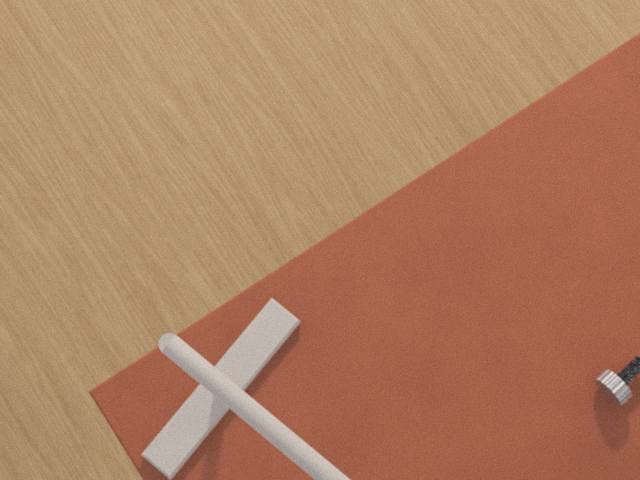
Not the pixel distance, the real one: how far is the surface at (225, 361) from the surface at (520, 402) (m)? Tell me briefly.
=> 0.238m
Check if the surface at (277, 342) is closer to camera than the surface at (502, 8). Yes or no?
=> Yes.
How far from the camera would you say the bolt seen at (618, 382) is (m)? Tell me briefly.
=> That's 0.856m.
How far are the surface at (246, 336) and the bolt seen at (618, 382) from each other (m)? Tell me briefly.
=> Estimated: 0.293m.
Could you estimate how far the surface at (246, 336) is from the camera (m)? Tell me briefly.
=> Around 0.878m.
